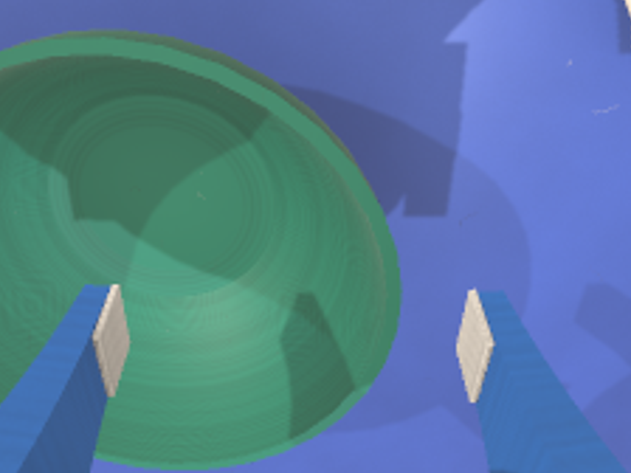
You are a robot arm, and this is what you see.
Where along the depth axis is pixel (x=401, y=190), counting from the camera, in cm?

Approx. 16.6 cm

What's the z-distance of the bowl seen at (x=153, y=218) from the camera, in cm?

Approx. 16.4 cm

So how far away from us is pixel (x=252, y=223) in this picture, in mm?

Approx. 165 mm

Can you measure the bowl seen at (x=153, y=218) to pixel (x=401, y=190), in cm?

Approx. 6.6 cm

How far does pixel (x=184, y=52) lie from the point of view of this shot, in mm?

Approx. 97 mm

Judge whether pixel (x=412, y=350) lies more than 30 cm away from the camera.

No

